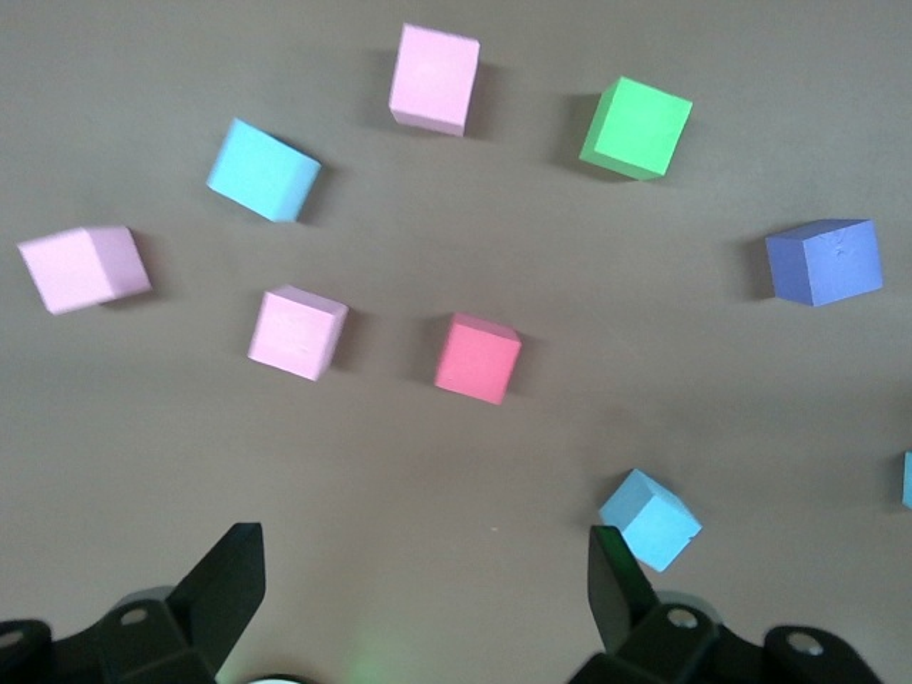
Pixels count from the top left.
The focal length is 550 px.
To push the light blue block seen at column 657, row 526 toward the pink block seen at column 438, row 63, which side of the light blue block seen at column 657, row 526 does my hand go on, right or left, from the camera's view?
right
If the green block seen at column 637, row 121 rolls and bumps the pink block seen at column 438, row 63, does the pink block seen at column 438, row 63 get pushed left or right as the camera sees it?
left
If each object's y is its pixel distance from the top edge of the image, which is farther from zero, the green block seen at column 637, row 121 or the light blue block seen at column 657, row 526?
the light blue block
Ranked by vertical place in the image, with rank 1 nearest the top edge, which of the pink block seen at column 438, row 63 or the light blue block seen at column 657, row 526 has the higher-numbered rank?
the light blue block
